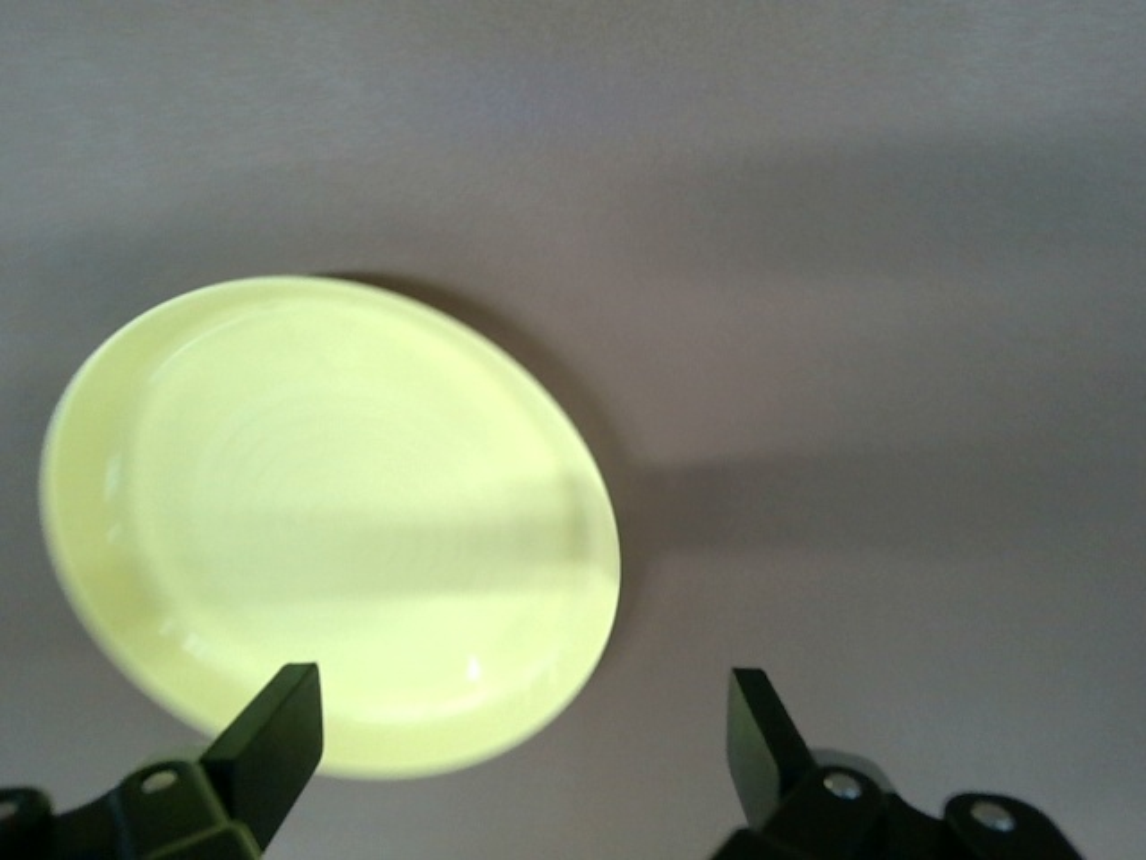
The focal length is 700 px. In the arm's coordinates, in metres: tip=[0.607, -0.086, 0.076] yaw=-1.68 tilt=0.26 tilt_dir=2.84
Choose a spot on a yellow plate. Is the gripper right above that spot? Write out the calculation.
Yellow plate: at (332, 520)
Where the gripper would land: (553, 537)
Error right in the picture ~ -0.075 m
Error up in the picture ~ 0.003 m
Picture right, in the arm's axes = (cos(yaw), sin(yaw)) = (cos(-1.68), sin(-1.68)) = (-0.109, -0.994)
Picture up, in the arm's axes = (-sin(yaw), cos(yaw)) = (0.994, -0.109)
Move = error right * picture right + error up * picture up = -0.075 * (-0.109, -0.994) + 0.003 * (0.994, -0.109) = (0.011, 0.074) m
New position = tip + move = (0.607, -0.086) + (0.011, 0.074) = (0.618, -0.012) m
Distance to move = sqrt(0.011**2 + 0.074**2) = 0.075 m
Lined up (within 0.02 m)? 0.075 >= 0.02, so no
